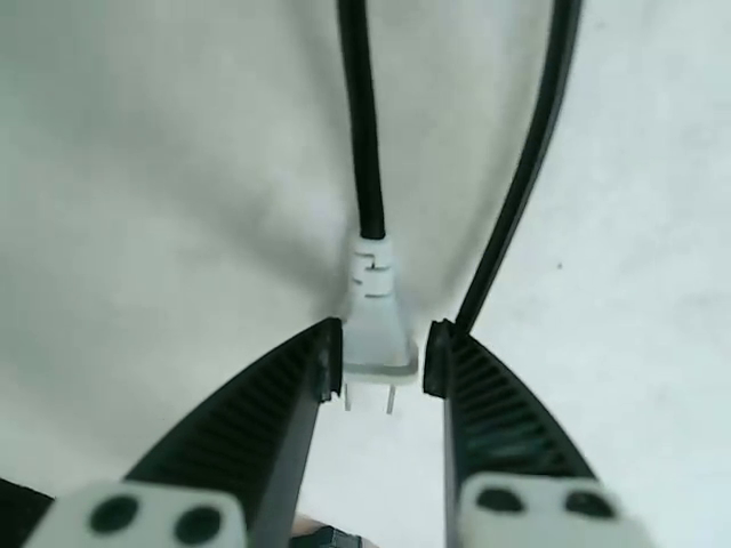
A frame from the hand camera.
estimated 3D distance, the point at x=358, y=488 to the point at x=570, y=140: 14.1cm.
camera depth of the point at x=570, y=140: 9.5cm.
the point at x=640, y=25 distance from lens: 8.2cm.
